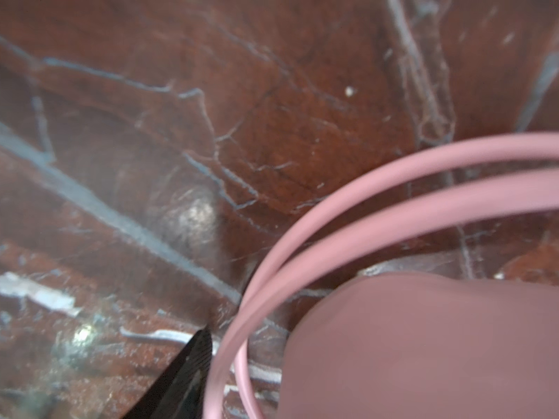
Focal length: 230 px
The distance from the camera to the point at (266,258) is 83 mm.
Measured in 3D, the distance from the point at (166,381) to the point at (159,388) is 3 mm.
The camera sees the point at (347,102) at a depth of 62 mm.
The point at (197,184) and the point at (266,258) are 33 mm apart.
The camera's distance to the point at (166,381) comes out to 71 mm.
